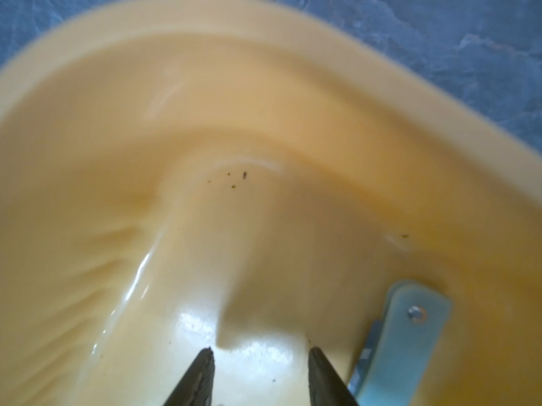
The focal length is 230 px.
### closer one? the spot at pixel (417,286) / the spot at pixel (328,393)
The spot at pixel (328,393) is in front.

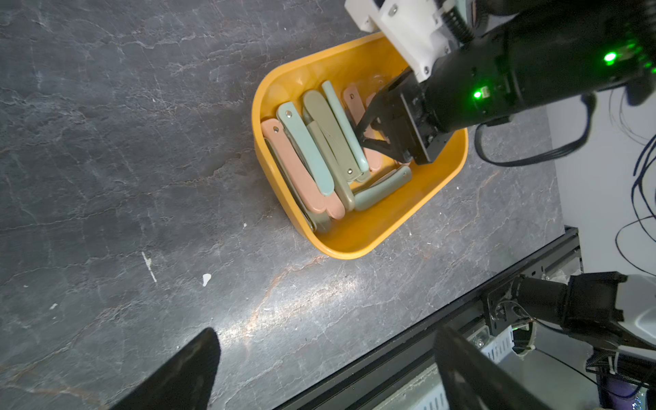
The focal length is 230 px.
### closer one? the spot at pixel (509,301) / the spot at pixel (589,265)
The spot at pixel (509,301) is in front.

